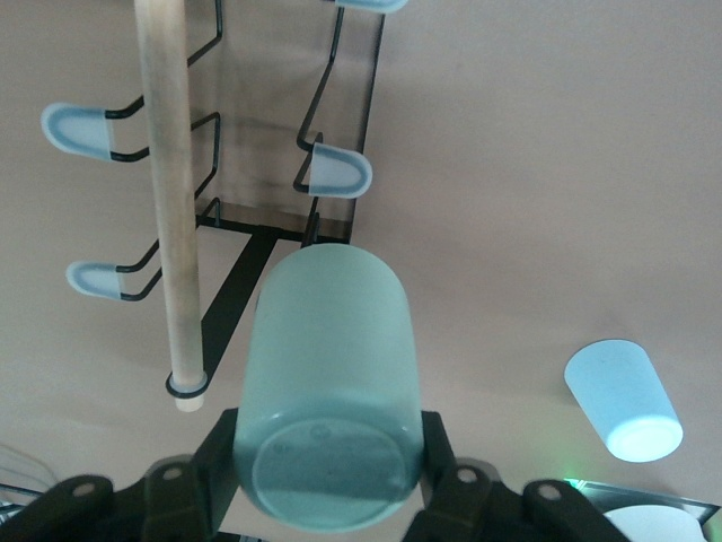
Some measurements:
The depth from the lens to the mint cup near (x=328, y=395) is 4.6 in.
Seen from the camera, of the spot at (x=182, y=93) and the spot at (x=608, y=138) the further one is the spot at (x=608, y=138).
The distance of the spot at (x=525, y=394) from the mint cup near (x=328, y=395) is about 15.0 in.
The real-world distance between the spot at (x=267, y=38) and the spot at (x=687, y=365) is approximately 18.0 in.
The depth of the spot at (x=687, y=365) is 16.1 in.
